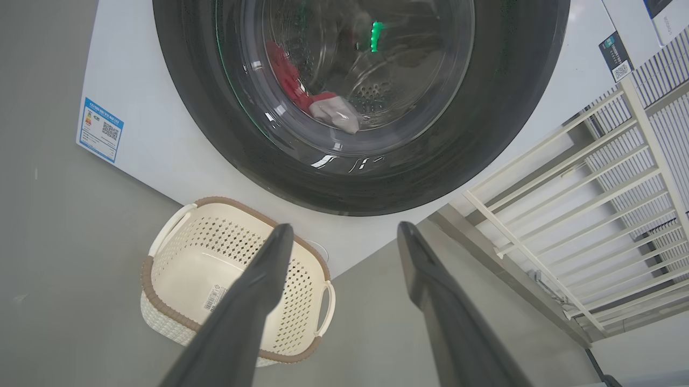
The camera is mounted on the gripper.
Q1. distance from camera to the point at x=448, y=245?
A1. 1558mm.

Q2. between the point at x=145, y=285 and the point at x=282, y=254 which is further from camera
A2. The point at x=145, y=285.

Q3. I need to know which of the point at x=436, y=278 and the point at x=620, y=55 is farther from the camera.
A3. The point at x=620, y=55.

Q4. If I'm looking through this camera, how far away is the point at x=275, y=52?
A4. 445mm.

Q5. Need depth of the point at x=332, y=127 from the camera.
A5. 510mm.

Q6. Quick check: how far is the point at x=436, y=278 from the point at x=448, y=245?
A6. 1607mm.

